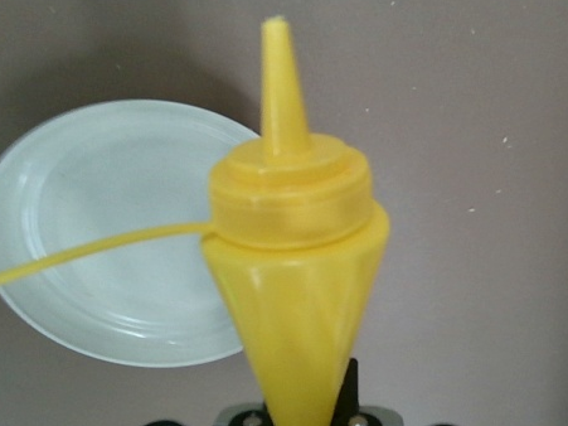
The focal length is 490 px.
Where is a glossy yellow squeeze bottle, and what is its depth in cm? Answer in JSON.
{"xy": [294, 245], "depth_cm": 10.7}
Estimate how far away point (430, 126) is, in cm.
33.2
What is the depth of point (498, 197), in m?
0.370
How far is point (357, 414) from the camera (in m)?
0.121
